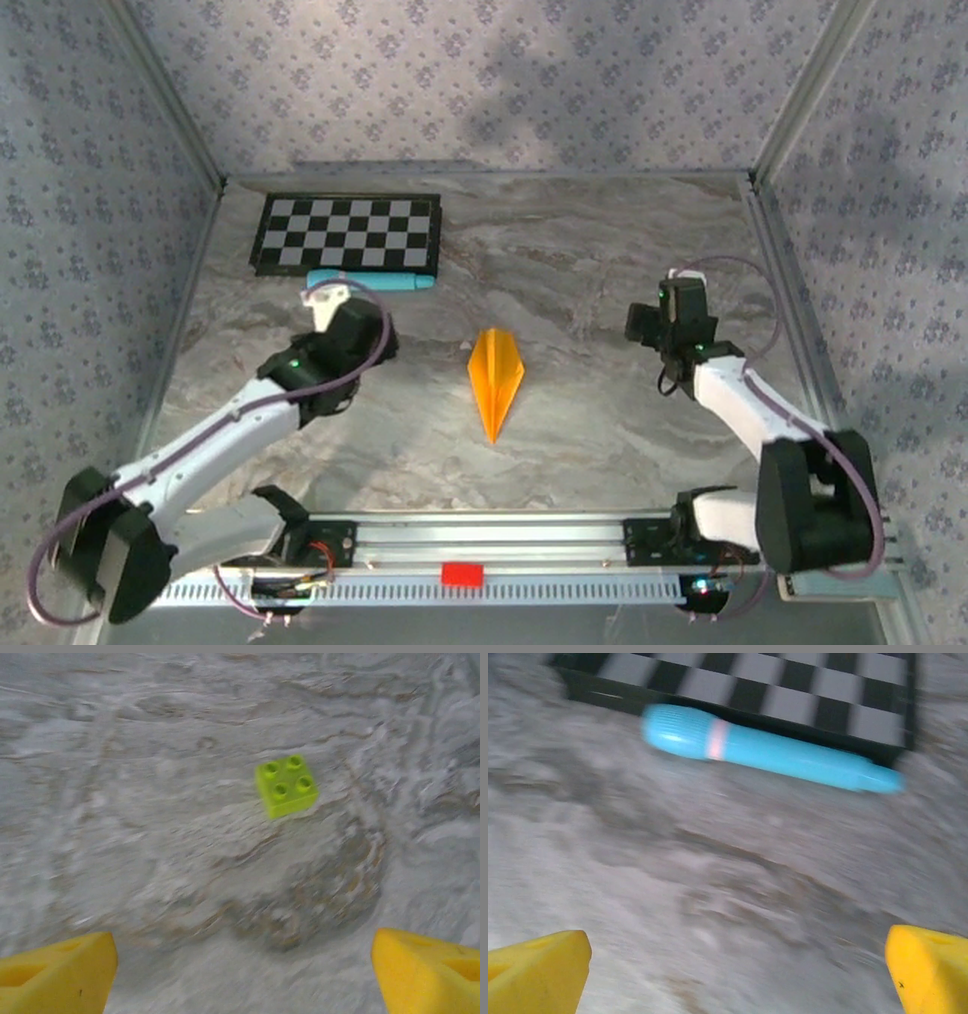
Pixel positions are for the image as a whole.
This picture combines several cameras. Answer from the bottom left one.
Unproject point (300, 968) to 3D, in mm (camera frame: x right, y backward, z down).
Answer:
(34, -166, 76)

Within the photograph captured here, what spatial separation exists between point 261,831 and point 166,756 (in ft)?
0.295

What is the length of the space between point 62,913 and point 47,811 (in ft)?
0.235

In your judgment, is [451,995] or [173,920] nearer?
[451,995]

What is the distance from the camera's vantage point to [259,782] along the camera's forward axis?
194 mm

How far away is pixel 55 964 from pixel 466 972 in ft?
0.327

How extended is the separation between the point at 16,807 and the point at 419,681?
325 millimetres

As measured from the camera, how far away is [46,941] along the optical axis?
0.170 metres

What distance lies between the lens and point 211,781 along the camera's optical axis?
0.682ft

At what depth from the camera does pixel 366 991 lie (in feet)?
0.531

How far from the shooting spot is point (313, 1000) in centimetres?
16.0

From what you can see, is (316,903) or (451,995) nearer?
(451,995)

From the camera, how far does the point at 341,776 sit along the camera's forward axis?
0.686 feet

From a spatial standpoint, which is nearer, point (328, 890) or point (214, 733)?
point (328, 890)

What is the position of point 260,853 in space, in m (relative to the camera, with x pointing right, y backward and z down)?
(0.013, -0.189, 0.013)

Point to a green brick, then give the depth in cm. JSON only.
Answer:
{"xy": [286, 785], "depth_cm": 18.2}

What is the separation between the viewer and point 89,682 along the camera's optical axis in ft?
0.786

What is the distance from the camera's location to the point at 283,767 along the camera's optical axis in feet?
0.616
